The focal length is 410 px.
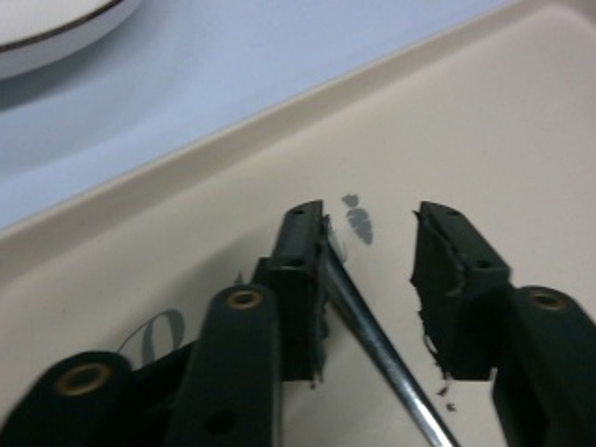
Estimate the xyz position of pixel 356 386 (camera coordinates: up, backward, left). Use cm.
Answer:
(-4.7, -11.6, -1.7)

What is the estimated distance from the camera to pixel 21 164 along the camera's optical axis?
0.13 meters

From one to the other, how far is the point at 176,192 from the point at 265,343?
8.3cm

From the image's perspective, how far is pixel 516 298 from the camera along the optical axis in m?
0.07

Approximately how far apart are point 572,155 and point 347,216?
0.425ft

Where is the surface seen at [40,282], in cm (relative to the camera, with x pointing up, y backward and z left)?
(-1.6, -11.3, 6.8)

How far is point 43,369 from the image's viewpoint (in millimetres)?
103

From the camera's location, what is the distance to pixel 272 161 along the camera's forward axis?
0.15 meters

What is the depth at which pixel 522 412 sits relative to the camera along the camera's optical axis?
6.1cm

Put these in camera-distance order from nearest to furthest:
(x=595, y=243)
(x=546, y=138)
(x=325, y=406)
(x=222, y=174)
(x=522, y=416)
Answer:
(x=522, y=416) < (x=325, y=406) < (x=222, y=174) < (x=595, y=243) < (x=546, y=138)

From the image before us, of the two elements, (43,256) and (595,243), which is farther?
(595,243)

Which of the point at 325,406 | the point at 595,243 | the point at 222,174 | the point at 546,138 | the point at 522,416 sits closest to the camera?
the point at 522,416

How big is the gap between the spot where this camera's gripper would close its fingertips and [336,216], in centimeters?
3.2

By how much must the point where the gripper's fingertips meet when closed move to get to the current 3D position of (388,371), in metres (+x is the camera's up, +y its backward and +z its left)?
(-0.037, -0.007, -0.008)

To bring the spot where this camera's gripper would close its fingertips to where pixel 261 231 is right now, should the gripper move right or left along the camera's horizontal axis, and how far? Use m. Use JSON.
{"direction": "left", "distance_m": 0.031}

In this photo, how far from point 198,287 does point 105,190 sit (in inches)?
1.49

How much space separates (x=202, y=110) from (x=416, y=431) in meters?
0.13

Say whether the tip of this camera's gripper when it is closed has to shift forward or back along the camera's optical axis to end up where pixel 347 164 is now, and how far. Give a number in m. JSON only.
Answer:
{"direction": "forward", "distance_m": 0.041}

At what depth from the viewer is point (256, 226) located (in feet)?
0.44

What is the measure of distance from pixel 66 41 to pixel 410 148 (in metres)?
0.12

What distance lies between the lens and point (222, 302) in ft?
0.23

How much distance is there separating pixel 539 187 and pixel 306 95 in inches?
4.37

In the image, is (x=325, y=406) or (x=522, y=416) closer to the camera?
(x=522, y=416)

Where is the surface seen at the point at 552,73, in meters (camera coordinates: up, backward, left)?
(0.086, -0.217, -0.145)

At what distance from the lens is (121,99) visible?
150 millimetres

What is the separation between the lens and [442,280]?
3.11 inches
